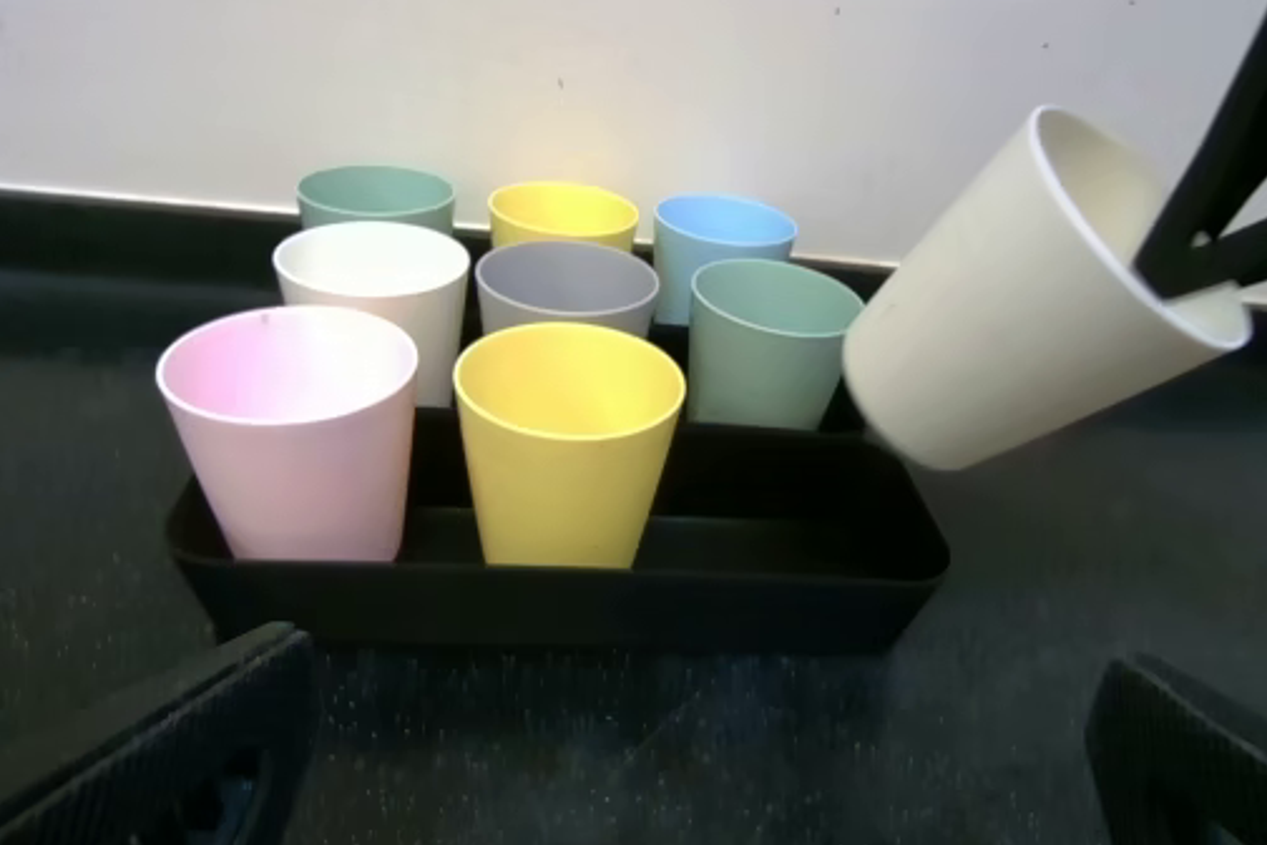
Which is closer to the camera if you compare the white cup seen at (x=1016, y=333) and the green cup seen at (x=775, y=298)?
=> The white cup
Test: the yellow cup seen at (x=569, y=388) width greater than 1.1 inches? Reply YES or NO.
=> YES
